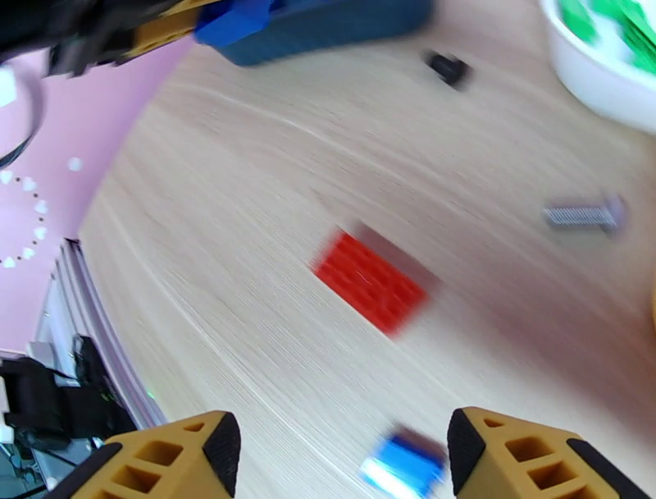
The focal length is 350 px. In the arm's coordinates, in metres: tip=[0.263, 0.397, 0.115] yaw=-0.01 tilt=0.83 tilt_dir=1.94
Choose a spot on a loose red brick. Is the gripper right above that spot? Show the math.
Loose red brick: at (372, 282)
Where the gripper would land: (412, 389)
Gap right in the picture ≈ -0.018 m
Gap up in the picture ≈ 0.062 m
Picture right, in the arm's axes = (cos(yaw), sin(yaw)) = (cos(-0.01), sin(-0.01)) = (1.000, -0.010)
Picture up, in the arm's axes = (-sin(yaw), cos(yaw)) = (0.010, 1.000)
Move = gap right · picture right + gap up · picture up = -0.018 · (1.000, -0.010) + 0.062 · (0.010, 1.000) = (-0.017, 0.062) m
New position = tip + move = (0.263, 0.397) + (-0.017, 0.062) = (0.246, 0.459) m
Length of the move = √((-0.017)² + 0.062²) = 0.064 m
Lined up (within 0.02 m)? 0.064 ≥ 0.02, so no
